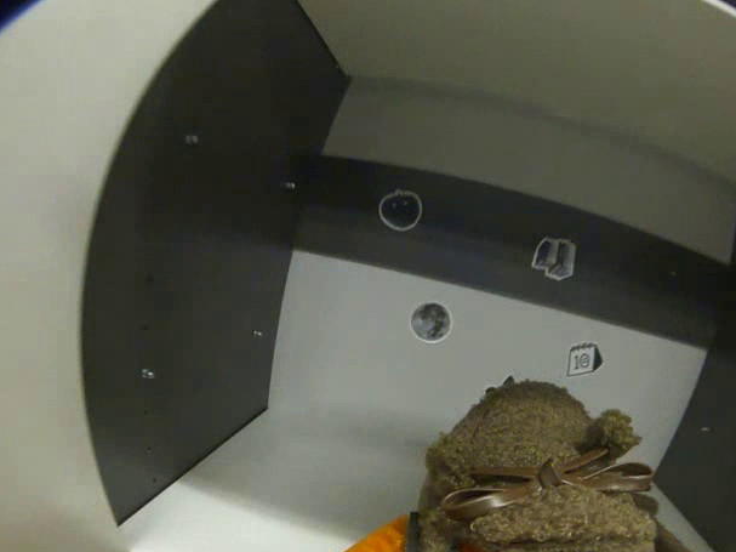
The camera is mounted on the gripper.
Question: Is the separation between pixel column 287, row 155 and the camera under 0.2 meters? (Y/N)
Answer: N

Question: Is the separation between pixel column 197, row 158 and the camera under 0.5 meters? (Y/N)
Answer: Y

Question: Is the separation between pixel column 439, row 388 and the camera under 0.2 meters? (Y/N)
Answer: N

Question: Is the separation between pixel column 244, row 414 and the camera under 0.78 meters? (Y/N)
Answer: Y

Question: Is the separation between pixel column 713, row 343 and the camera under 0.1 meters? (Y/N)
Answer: N

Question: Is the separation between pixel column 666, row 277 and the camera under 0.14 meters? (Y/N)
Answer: N

